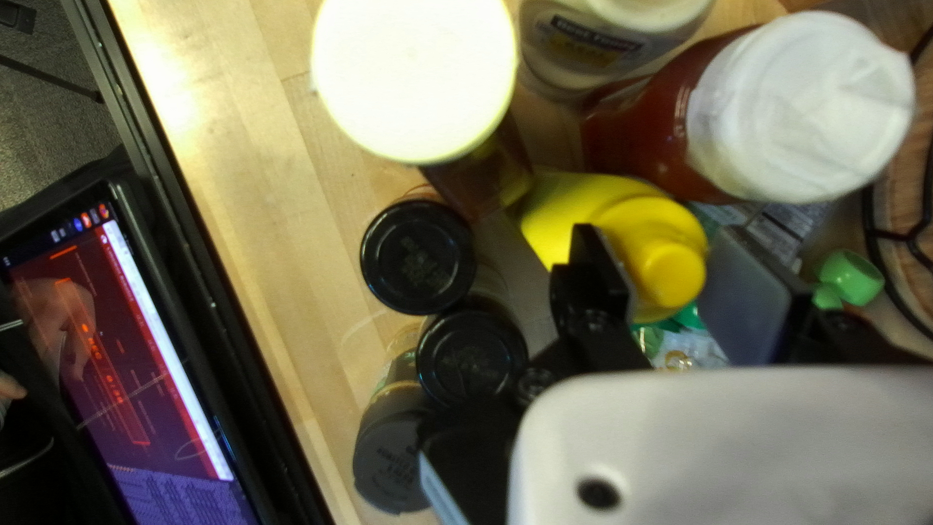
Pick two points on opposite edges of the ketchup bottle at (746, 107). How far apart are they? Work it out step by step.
Real size ≈ 5.1 cm
Edges: (737, 30), (758, 200)
Size in the image = √((758 - 737)² + (200 - 30)²) = 171 px
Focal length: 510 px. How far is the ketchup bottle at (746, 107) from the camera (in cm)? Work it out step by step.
Depth = focal length · real size / size in the image = 510 · 5.1 / 171 = 15.2 cm
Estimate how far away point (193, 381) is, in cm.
29.7
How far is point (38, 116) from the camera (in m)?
1.161
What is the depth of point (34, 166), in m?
1.190
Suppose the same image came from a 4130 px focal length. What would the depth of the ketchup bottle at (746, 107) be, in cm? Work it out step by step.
Depth = focal length · real size / size in the image = 4130 · 5.1 / 171 = 123.2 cm
